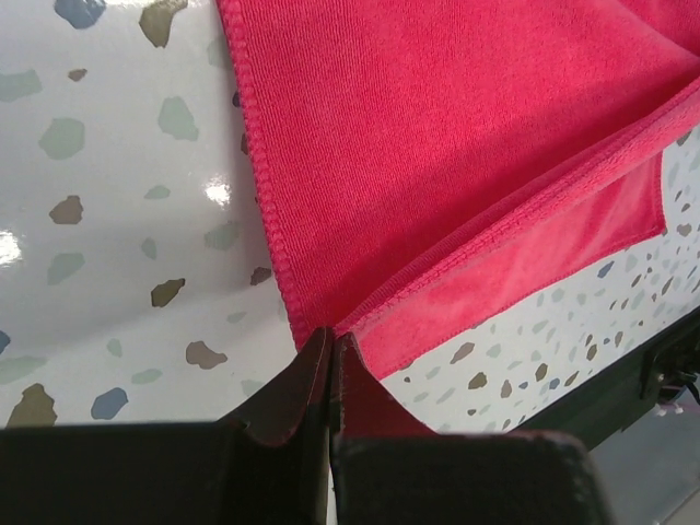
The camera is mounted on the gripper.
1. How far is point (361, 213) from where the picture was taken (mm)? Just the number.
191
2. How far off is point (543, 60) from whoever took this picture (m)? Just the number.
0.214
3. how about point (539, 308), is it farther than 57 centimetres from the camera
No.
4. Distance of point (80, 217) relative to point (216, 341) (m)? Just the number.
0.074
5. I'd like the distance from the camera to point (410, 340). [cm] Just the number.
24.1
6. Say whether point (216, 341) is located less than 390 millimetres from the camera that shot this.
Yes.
